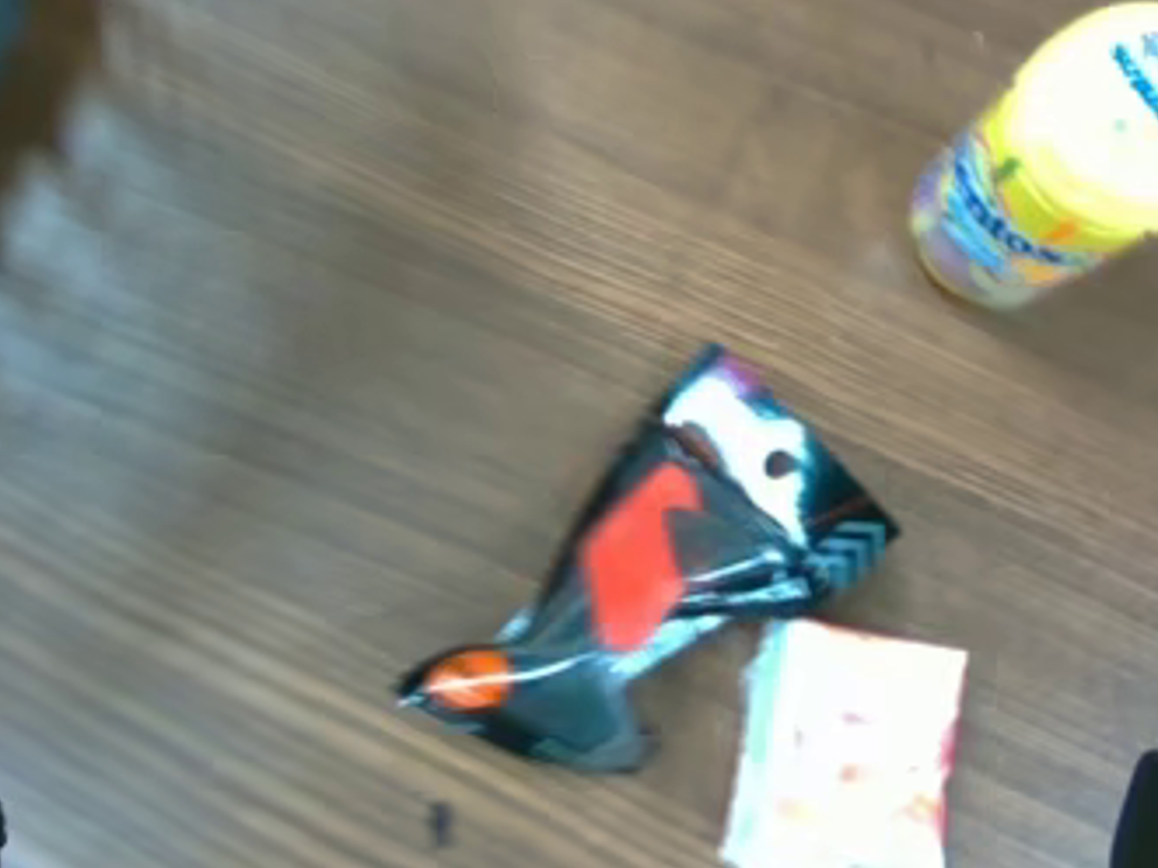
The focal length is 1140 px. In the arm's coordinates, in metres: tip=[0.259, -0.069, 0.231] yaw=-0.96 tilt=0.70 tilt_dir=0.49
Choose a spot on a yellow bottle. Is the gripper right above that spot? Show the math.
Yellow bottle: at (1103, 148)
Going straight down, the gripper lands at: (457, 732)
Error right in the picture ≈ 0.155 m
Error up in the picture ≈ 0.144 m
Picture right, in the arm's axes = (cos(yaw), sin(yaw)) = (cos(-0.96), sin(-0.96)) = (0.574, -0.819)
Picture up, in the arm's axes = (-sin(yaw), cos(yaw)) = (0.819, 0.574)
Move = error right × picture right + error up × picture up = 0.155 × (0.574, -0.819) + 0.144 × (0.819, 0.574) = (0.207, -0.044) m
Target = tip + move = (0.259, -0.069) + (0.207, -0.044) = (0.466, -0.113) m
Distance to move = √(0.207² + (-0.044)²) = 0.212 m
Lined up (within 0.02 m)? 0.212 ≥ 0.02, so no
